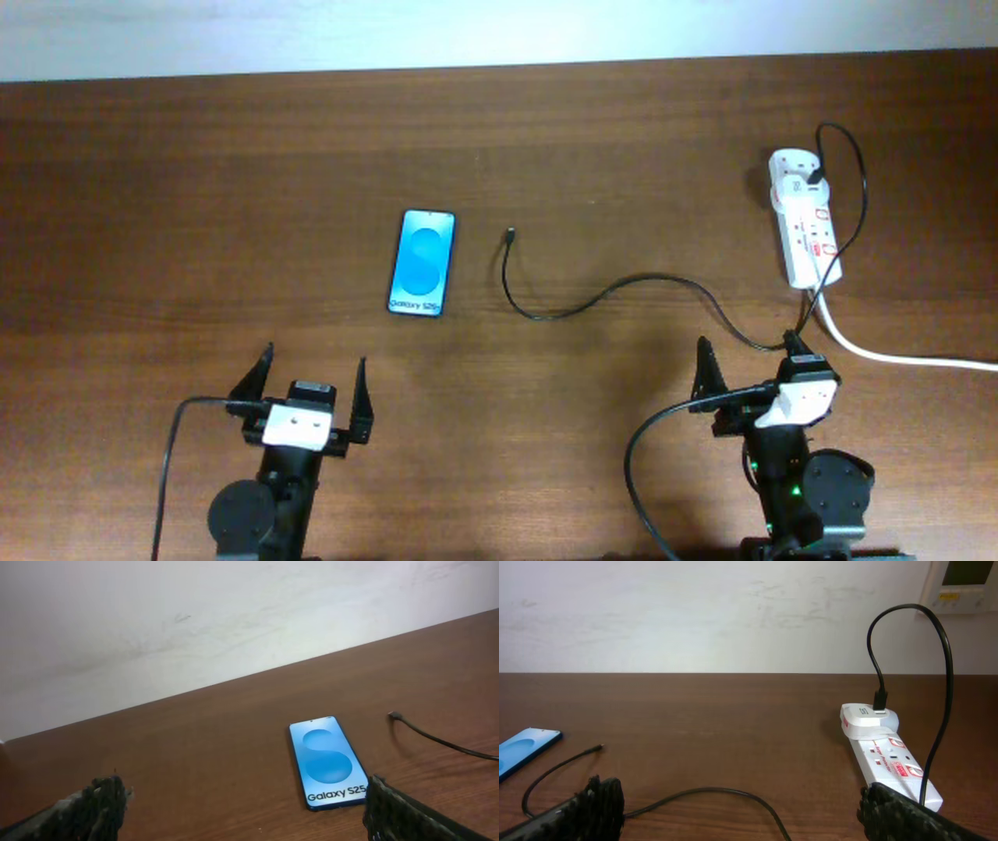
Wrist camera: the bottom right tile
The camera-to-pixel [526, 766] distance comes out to 359 mm.
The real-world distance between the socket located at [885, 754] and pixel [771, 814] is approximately 167 mm.
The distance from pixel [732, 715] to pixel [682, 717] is 91 mm.
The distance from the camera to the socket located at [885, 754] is 323 mm.
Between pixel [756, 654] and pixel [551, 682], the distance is 508 mm.
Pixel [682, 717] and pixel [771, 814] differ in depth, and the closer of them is pixel [771, 814].
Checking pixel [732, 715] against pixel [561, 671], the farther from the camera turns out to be pixel [561, 671].
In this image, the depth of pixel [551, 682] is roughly 619 mm.
